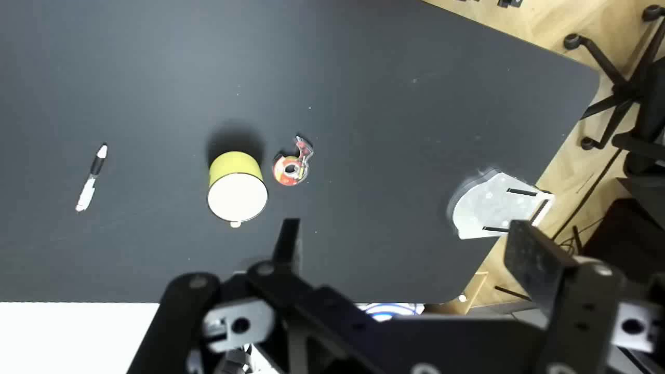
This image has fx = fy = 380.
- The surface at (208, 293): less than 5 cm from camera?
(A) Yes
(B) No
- (B)
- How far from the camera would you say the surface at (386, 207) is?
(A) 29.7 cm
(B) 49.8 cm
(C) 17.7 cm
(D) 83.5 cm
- (D)
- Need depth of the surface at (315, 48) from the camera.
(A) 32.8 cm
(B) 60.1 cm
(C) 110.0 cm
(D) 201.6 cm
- (B)
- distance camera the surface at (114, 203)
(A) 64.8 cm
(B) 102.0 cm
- (A)
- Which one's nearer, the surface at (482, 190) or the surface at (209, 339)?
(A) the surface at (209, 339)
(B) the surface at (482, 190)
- (A)
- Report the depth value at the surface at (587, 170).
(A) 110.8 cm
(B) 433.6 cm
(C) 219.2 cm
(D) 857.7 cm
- (C)
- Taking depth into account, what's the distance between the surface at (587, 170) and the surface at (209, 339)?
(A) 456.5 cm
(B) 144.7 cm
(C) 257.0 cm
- (C)
